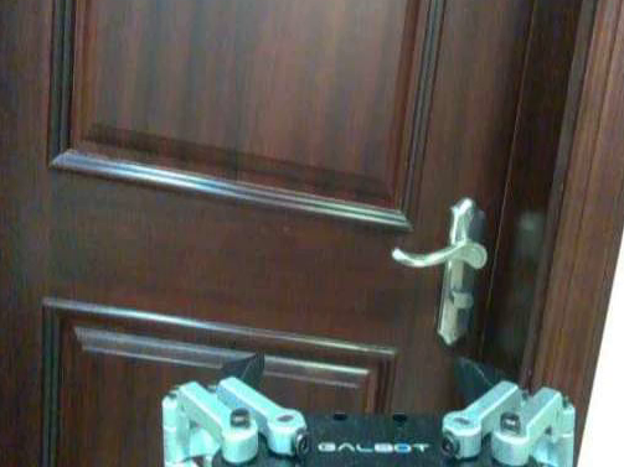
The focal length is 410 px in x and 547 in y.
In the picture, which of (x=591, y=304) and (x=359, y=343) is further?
(x=359, y=343)

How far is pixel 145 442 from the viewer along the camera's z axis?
56.7 cm

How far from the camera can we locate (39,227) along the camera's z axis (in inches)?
20.85

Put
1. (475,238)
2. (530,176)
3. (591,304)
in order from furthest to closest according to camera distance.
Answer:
(475,238), (530,176), (591,304)

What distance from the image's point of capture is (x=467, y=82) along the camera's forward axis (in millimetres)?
507

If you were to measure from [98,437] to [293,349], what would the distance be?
27.8cm

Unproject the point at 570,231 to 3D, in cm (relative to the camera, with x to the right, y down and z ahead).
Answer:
(28.6, -0.2, 42.6)

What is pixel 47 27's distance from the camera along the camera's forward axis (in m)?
0.499

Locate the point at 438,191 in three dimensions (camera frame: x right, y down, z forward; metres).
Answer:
(0.170, -0.043, 0.526)

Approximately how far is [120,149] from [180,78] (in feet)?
0.329

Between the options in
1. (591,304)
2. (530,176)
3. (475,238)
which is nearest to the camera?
(591,304)

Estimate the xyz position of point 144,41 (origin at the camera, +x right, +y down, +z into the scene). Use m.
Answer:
(-0.201, -0.175, 0.505)

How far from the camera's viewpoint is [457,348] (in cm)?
55.3

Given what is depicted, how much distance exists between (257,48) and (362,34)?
0.432ft

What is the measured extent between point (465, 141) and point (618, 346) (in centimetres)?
26.0

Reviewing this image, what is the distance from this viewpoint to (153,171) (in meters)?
0.519

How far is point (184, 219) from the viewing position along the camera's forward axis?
1.732ft

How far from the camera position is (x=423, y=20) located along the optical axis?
1.635 ft

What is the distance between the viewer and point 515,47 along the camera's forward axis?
1.641ft

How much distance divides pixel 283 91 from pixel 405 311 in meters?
0.271

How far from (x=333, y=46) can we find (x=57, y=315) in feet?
1.433

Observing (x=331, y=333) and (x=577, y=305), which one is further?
(x=331, y=333)
